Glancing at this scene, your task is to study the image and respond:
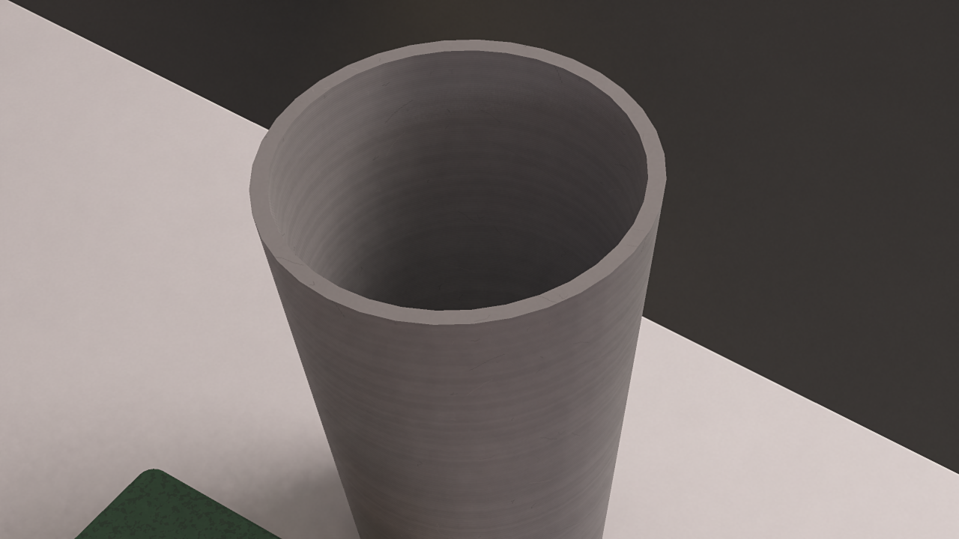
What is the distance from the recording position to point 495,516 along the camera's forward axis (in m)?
0.357

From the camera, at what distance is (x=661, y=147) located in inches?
13.32

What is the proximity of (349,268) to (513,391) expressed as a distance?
0.059 metres

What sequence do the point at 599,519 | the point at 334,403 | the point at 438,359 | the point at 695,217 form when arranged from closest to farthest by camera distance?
the point at 438,359, the point at 334,403, the point at 599,519, the point at 695,217

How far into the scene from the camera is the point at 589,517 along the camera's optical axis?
37.7 centimetres

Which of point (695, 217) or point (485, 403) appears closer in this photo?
point (485, 403)

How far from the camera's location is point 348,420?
347 mm

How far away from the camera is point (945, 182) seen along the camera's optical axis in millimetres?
1347

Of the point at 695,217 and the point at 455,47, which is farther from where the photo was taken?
the point at 695,217

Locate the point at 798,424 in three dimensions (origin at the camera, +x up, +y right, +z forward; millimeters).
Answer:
(-32, 66, 419)

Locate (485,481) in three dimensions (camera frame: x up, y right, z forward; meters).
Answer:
(-0.037, 0.001, 0.348)

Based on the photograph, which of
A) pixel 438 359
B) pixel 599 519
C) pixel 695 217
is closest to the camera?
pixel 438 359

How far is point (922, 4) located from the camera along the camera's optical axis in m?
1.479

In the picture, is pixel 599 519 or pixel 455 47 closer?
pixel 455 47

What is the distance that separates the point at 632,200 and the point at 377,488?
6.8cm

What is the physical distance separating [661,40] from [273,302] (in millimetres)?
1043

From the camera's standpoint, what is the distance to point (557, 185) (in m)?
0.371

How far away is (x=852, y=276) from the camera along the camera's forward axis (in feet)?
4.234

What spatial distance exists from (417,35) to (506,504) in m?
1.146

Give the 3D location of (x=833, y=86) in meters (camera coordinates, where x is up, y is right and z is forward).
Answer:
(0.128, 0.248, 1.420)

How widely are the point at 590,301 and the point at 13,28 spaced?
0.255 m

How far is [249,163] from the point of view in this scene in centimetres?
48.3

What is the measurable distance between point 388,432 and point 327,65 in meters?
1.138
